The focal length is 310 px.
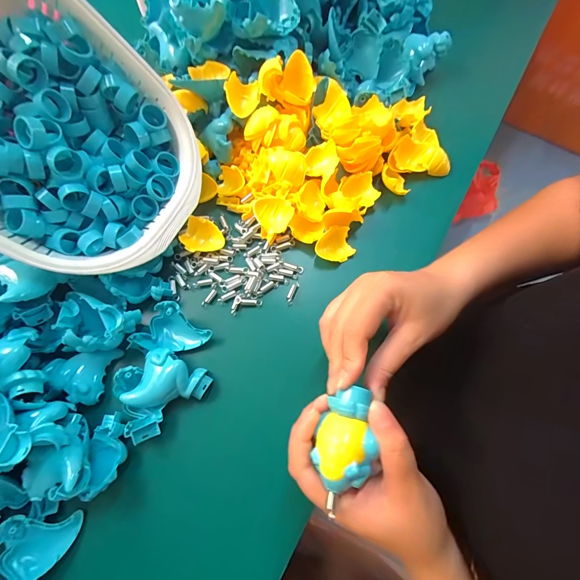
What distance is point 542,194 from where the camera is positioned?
12.81 inches

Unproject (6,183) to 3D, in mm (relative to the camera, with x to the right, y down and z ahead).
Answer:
(-257, -97, 288)

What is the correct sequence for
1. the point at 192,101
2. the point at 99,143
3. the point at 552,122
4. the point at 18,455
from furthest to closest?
the point at 552,122, the point at 192,101, the point at 99,143, the point at 18,455

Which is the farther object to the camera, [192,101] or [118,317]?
[192,101]

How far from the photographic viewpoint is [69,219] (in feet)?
1.009

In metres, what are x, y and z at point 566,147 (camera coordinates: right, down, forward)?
(1.149, -0.589, 1.298)

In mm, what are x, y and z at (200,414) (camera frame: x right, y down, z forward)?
(-88, 124, 310)

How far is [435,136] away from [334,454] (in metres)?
0.388

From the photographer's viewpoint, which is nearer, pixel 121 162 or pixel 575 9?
pixel 121 162

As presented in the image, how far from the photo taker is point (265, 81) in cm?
34.1

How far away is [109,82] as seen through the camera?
0.297 metres

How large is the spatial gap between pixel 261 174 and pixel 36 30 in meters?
0.219

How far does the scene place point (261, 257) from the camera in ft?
1.153

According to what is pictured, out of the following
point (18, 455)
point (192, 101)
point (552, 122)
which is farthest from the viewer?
point (552, 122)

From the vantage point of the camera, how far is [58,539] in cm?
27.0

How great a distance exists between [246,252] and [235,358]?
0.118 m

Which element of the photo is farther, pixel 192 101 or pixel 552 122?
pixel 552 122

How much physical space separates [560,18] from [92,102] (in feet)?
4.324

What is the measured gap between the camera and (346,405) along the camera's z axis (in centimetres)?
21.8

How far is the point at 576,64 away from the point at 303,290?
138.2cm

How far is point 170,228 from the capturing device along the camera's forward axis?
33.0 cm

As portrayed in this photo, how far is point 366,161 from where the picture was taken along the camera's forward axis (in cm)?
36.1

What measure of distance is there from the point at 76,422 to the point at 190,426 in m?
0.104
